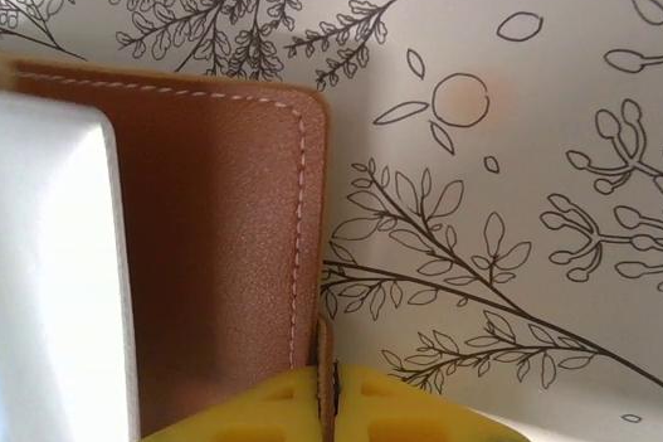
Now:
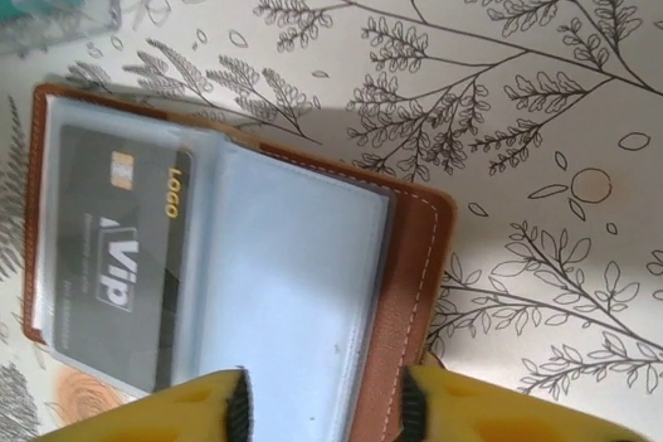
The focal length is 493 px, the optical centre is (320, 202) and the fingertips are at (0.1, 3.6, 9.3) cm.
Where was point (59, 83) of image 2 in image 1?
out of view
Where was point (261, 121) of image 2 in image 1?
[0, 29]
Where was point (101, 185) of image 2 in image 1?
out of view
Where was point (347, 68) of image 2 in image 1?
out of view
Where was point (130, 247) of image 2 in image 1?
out of view
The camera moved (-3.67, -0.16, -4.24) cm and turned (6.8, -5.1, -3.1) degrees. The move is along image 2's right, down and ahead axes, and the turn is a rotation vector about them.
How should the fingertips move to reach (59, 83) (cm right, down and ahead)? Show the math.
Same point in image 1: out of view, so can't triangulate
Estimated depth: about 17.9 cm
Right of the camera = (x - centre x) * depth / focal length = (59 - 320) * 17.9 / 493 = -9.5 cm
Down from the camera = (y - centre y) * depth / focal length = (83 - 202) * 17.9 / 493 = -4.3 cm
From the fingertips = (right, down, depth) - fingertips = (-9.5, -4.3, 17.9) - (0.1, 3.6, 9.3) = (-9.6, -7.9, 8.6) cm
Would the fingertips close on that exact spot? no
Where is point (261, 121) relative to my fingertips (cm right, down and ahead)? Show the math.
Same point in image 1: (0, 29)
Lens distortion: small
Corrected for the turn = (0, 29) rotated by (-6.8, 5.1, 3.1) degrees = (76, 85)
Shift in x = 76 - 261 = -185 px
Pixels from centre = 76 - 320 = -244 px
Depth = (focal length * move right - pixels from centre * move ahead) / shift = (493 * (-3.67) - (-244) * (-4.24)) / (-185) = (-1809.31 - 1034.56) / (-185) = -2843.87 / (-185) = 15.4 cm
Right of the camera = (x - centre x) * depth / focal length = (261 - 320) * 15.4 / 493 = -1.8 cm
Down from the camera = (y - centre y) * depth / focal length = (121 - 202) * 15.4 / 493 = -2.5 cm
From the fingertips = (right, down, depth) - fingertips = (-1.8, -2.5, 15.4) - (0.1, 3.6, 9.3) = (-1.9, -6.1, 6.1) cm
Would the fingertips close on that exact spot? no
